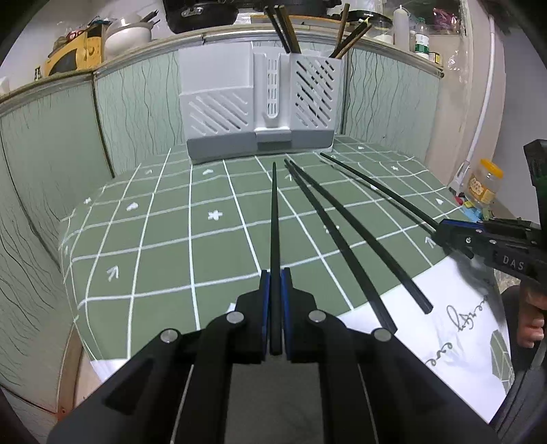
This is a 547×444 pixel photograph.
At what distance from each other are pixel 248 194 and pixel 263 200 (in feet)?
0.06

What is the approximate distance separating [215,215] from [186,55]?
240 mm

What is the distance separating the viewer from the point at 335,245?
16.6 centimetres

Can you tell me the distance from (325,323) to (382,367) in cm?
2.9

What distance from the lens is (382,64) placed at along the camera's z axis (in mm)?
473

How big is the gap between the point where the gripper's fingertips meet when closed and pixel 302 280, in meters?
0.02

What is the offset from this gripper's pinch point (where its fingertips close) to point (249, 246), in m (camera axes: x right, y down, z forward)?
(-0.018, -0.019, 0.034)

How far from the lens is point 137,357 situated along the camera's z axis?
0.169 ft

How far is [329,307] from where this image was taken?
125 mm

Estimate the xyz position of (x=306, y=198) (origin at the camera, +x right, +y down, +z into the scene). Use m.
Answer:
(0.035, -0.029, 0.217)

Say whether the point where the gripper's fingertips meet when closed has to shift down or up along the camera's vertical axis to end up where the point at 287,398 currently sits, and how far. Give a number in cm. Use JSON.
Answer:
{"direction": "down", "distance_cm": 5.2}

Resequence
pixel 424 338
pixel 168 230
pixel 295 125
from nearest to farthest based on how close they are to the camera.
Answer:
pixel 424 338, pixel 168 230, pixel 295 125

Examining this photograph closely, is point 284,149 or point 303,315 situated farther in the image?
point 284,149

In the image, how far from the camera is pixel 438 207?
21.8 centimetres

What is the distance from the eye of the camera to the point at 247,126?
0.912ft

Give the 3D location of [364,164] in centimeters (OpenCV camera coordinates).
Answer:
(14.5, -9.8, 30.1)

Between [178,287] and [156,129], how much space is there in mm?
686

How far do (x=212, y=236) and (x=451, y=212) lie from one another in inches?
11.72

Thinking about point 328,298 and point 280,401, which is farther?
point 328,298

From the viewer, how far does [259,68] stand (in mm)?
230

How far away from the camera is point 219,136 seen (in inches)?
10.87

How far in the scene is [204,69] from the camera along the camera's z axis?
224mm

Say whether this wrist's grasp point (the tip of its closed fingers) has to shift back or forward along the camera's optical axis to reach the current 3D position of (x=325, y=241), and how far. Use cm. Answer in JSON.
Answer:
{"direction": "forward", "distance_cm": 4.0}

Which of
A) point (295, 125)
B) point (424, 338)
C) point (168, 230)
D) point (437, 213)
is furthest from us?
point (295, 125)

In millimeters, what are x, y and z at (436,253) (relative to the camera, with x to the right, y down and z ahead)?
(159, 26, 158)

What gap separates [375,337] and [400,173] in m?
0.31

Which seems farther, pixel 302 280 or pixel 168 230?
pixel 168 230
